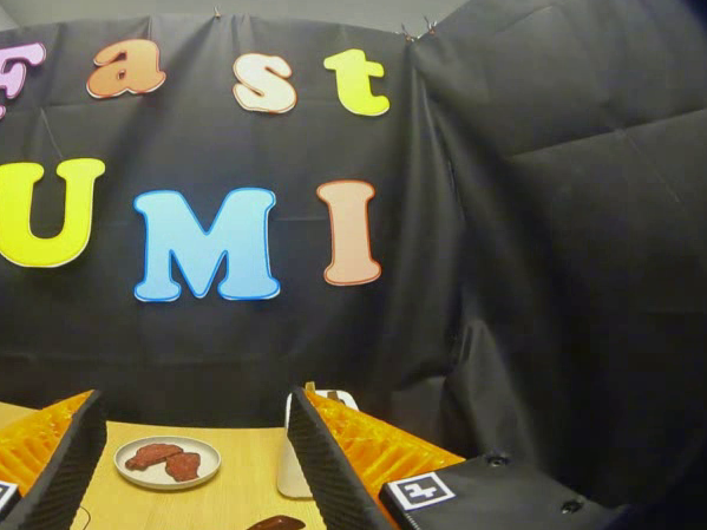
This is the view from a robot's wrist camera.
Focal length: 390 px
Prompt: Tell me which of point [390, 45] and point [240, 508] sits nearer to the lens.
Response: point [240, 508]

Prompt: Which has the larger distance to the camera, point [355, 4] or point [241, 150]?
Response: point [355, 4]

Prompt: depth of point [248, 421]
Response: 36.7 inches

